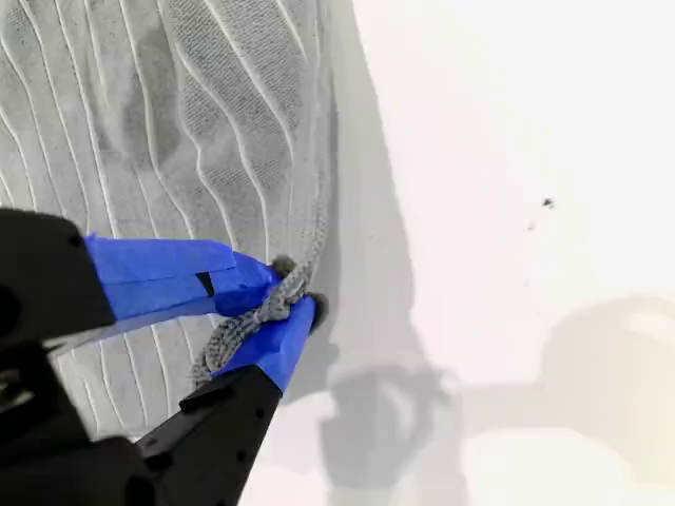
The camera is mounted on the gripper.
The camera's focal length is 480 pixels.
[request] How far does the point at [563, 293] lie from the point of view of this shot?
(a) 3 inches
(b) 6 inches
(c) 4 inches
[reply] b
[request] Measure the point at [563, 293] to the point at [338, 188], straight line. Roughly is fine.
[reply] 3 inches
[request] Depth reading at the point at [514, 318]?
(a) 6 inches
(b) 9 inches
[reply] a
[request] Please determine how far apart the point at [307, 412] and the point at [603, 415] are.
(a) 4 inches
(b) 7 inches
(c) 11 inches
(d) 3 inches
[reply] a
[request] Give me the range from the camera to the point at [603, 415].
(a) 3 inches
(b) 6 inches
(c) 12 inches
(d) 24 inches
[reply] b
